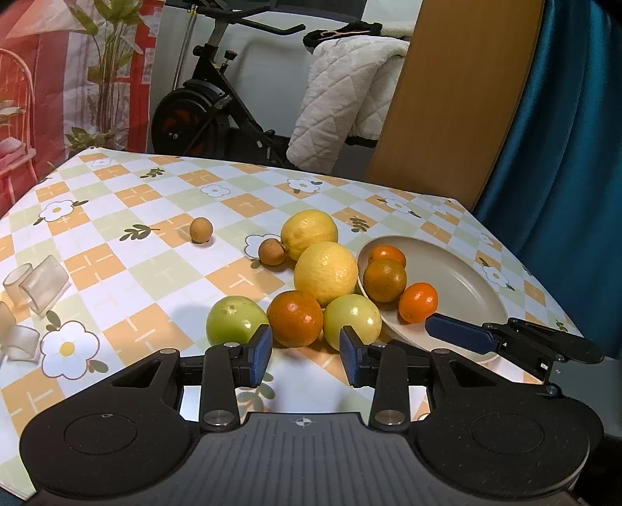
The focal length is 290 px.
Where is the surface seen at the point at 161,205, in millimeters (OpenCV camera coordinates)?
(-186, -76, 340)

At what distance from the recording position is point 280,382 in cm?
19.8

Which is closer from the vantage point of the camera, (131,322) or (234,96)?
(131,322)

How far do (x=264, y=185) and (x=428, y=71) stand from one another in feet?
1.663

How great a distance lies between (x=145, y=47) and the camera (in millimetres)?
700

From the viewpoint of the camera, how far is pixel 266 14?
3.318ft

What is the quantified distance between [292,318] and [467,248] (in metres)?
0.386

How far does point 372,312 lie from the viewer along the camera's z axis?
0.727 ft

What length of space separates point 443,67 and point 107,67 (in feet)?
3.253

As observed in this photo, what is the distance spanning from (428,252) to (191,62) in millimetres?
1549

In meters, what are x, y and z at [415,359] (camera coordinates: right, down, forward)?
(0.041, 0.035, 0.098)

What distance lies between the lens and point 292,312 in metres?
0.209

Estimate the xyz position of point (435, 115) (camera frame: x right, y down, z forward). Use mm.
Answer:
(325, -367, 601)

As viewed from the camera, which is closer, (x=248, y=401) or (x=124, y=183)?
(x=248, y=401)

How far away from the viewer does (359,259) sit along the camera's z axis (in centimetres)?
30.2

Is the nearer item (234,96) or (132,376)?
(132,376)

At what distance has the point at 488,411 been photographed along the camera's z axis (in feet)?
0.180

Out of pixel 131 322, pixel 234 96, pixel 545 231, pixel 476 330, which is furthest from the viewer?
pixel 234 96

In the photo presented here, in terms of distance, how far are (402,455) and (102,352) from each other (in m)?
0.213

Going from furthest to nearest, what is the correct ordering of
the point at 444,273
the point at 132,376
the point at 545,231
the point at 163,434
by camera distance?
the point at 545,231, the point at 444,273, the point at 132,376, the point at 163,434

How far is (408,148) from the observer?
67.2cm

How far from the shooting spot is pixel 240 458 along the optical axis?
48 mm

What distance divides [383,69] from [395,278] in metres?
0.774
